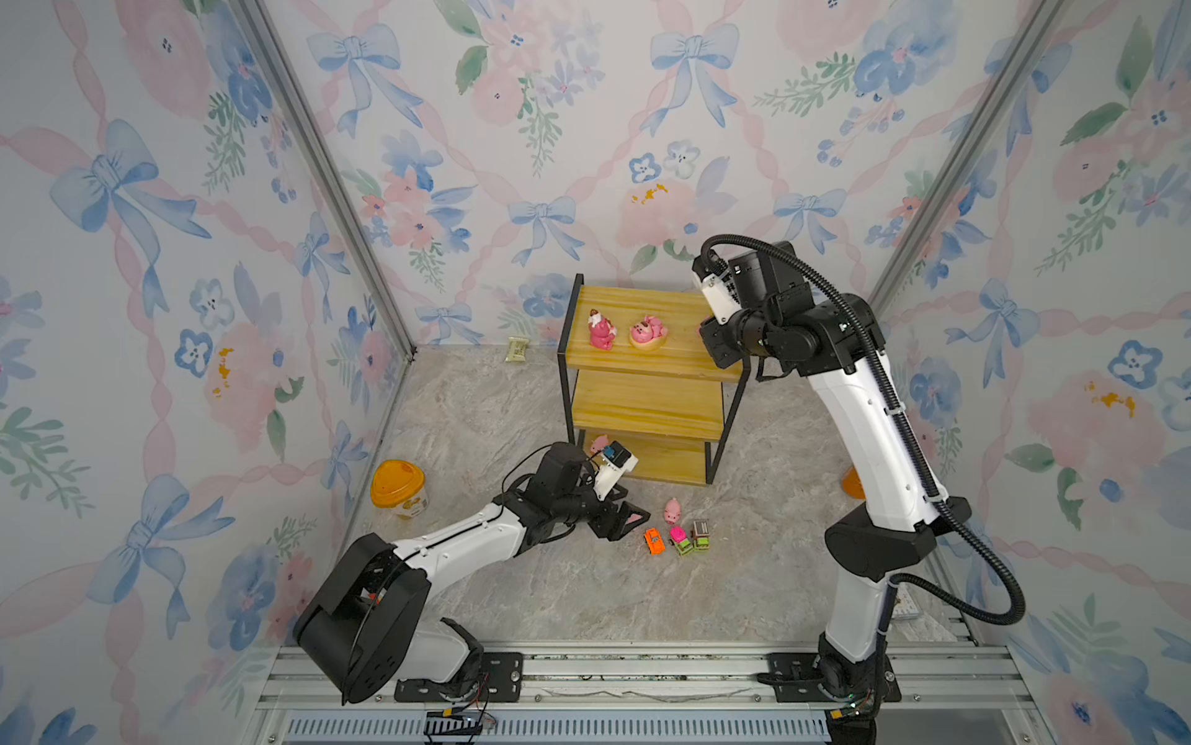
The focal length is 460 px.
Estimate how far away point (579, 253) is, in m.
1.051
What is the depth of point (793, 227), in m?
0.997
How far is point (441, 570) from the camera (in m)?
0.482
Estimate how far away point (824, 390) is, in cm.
47.3
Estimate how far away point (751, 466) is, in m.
1.010
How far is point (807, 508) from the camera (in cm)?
95.2
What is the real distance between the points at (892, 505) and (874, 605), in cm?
19.2
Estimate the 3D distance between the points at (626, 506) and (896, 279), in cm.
82.3
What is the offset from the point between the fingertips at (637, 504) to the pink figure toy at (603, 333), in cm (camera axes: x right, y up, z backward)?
-6.1, 29.1, 11.2
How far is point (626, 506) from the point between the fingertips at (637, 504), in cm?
9.3
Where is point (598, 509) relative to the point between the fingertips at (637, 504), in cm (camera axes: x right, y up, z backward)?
-6.8, 1.1, 8.2
